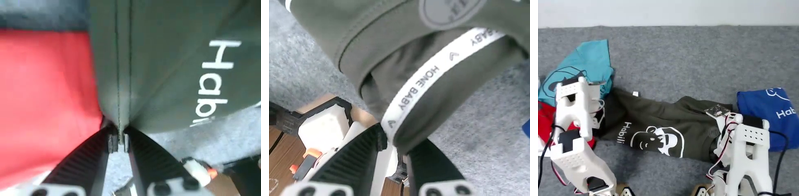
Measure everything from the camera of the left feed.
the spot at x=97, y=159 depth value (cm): 9.8
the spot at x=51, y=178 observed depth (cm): 8.2
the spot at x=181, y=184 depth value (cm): 7.6
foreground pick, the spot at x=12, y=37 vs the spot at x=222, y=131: spot at x=12, y=37
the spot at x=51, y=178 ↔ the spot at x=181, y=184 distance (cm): 5.6
